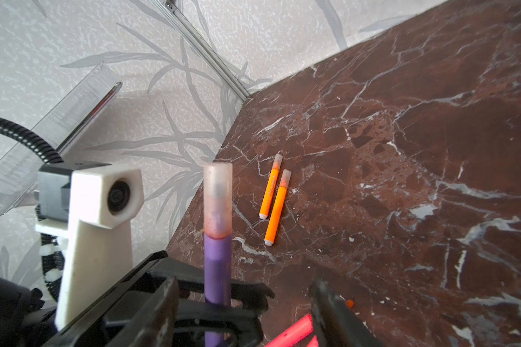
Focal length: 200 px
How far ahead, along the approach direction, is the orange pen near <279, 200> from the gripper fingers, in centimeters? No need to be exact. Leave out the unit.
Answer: 23
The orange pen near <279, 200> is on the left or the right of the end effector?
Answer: right
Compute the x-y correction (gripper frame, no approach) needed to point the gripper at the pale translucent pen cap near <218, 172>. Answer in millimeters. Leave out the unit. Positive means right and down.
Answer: (-11, -41)
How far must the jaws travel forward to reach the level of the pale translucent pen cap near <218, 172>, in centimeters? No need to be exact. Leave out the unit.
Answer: 3
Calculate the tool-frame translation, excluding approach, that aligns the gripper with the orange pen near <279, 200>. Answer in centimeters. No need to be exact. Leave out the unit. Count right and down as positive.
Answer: (7, 12)
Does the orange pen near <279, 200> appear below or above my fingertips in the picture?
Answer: above
